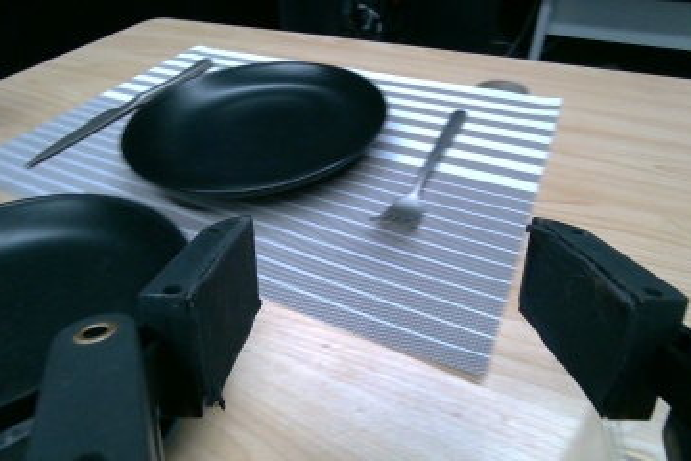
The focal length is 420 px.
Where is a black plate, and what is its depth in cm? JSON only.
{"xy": [256, 129], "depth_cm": 35.2}
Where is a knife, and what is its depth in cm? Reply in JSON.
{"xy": [110, 120], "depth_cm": 39.4}
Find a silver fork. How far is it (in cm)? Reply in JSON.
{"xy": [400, 218], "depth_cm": 27.0}
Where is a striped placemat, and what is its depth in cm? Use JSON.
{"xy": [411, 289], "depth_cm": 23.2}
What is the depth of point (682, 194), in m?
0.278
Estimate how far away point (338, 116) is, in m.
0.359
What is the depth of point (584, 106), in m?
0.373
